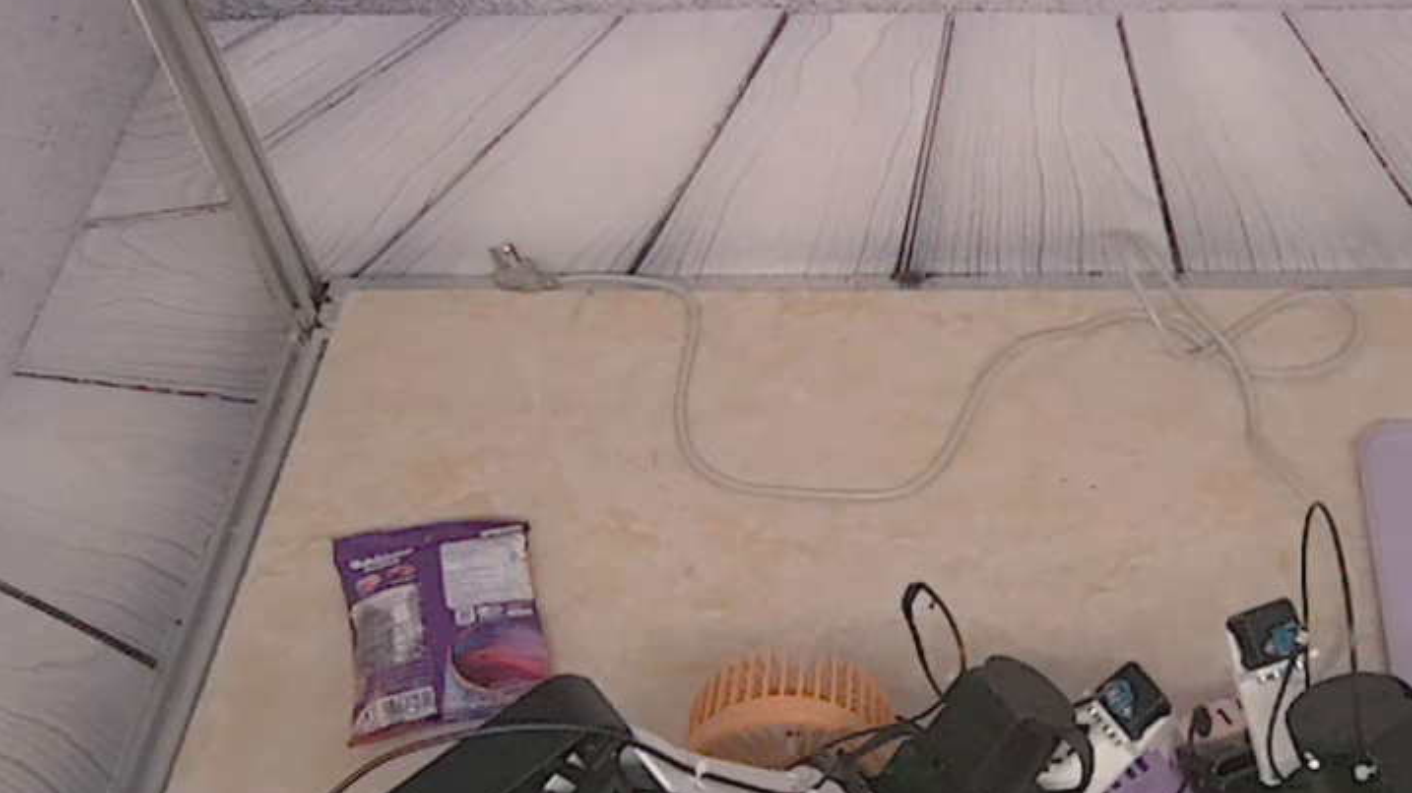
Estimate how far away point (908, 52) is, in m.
1.100
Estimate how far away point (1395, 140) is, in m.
1.163
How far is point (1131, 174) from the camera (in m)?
1.187
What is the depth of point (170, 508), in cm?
107.2
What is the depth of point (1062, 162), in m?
1.177
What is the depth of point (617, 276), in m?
1.268
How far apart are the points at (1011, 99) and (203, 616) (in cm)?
70.8
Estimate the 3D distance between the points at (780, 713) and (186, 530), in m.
0.540
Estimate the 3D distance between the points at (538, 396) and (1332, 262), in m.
0.660
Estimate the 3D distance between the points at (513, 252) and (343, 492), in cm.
25.0
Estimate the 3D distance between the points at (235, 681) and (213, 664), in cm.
2.8
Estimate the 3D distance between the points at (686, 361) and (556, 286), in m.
0.153
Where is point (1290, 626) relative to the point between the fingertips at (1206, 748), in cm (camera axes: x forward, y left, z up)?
-11.9, -2.2, 9.2
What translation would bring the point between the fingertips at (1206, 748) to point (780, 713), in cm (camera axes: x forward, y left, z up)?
-5.4, 25.1, 3.3
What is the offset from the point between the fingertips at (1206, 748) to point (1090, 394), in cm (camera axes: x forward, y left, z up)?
27.2, 4.0, 21.3
